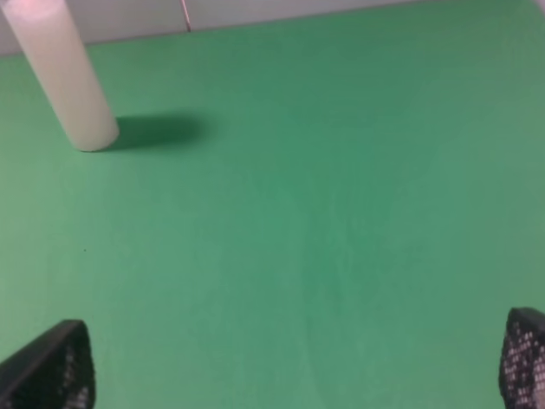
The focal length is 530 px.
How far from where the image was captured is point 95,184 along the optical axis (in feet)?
1.610

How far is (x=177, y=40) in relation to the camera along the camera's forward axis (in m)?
0.635

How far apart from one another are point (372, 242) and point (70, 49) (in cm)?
28.7

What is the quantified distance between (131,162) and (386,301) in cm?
27.1

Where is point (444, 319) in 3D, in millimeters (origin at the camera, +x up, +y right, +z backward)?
(-81, 122, -376)

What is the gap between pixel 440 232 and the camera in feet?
1.395

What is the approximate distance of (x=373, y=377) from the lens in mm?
353

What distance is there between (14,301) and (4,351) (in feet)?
0.138

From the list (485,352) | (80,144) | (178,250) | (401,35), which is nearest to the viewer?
(485,352)

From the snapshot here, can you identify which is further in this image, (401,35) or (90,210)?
(401,35)

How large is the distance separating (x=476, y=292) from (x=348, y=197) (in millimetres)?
129

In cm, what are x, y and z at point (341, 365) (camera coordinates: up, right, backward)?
(-10.9, 4.7, -36.0)

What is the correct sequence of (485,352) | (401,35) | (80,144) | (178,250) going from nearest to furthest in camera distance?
1. (485,352)
2. (178,250)
3. (80,144)
4. (401,35)

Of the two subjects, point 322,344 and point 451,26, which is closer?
point 322,344

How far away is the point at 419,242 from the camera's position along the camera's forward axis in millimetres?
421

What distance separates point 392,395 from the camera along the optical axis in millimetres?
344

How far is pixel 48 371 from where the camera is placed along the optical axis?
0.092m

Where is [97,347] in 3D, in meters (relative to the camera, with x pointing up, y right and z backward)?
(-0.102, -0.126, -0.383)

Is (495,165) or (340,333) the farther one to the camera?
(495,165)

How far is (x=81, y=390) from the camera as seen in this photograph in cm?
10.4

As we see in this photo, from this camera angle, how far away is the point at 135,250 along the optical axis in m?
0.437

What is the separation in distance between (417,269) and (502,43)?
0.322 m

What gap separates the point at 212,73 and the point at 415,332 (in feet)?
1.187
